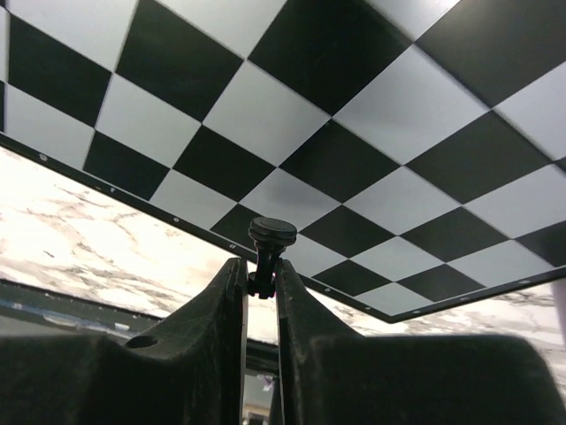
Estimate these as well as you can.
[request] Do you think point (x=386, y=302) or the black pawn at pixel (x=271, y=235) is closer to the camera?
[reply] the black pawn at pixel (x=271, y=235)
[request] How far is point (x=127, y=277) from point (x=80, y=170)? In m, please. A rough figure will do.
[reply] 0.16 meters
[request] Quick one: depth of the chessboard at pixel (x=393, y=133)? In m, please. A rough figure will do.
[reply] 0.12 meters
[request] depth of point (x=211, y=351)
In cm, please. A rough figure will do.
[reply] 7 centimeters
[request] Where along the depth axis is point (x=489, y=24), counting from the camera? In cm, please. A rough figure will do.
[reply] 9 centimeters
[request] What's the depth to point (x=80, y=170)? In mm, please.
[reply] 167 millimeters
